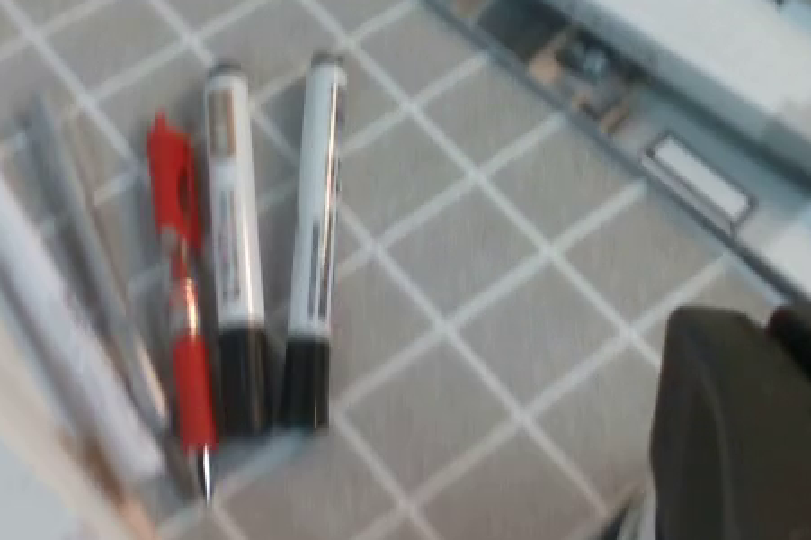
Q: Give me the longest visible dimension of the black cap at x=303, y=409.
A: About 28 mm.
Q: How far is the black cap at x=303, y=409 from where the picture was taken?
A: About 345 mm.
Q: Judging by the image, how wide do you think the black cap at x=303, y=409 is?
A: About 14 mm.
Q: Could you estimate how far the red pen is from the camera?
A: About 392 mm.
